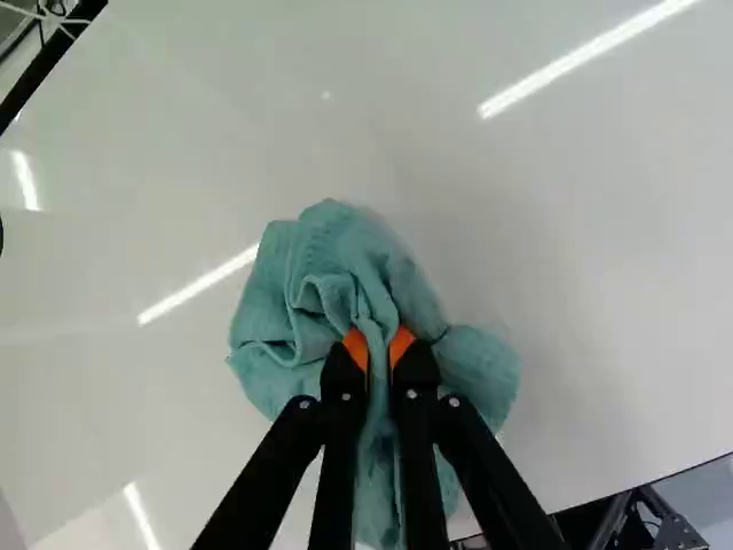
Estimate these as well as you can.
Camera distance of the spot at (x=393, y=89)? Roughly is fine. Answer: 200 millimetres
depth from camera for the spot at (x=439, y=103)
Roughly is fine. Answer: 192 millimetres
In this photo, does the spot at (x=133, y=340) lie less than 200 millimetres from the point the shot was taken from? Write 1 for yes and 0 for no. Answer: 0
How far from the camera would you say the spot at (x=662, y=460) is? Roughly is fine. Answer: 166 millimetres
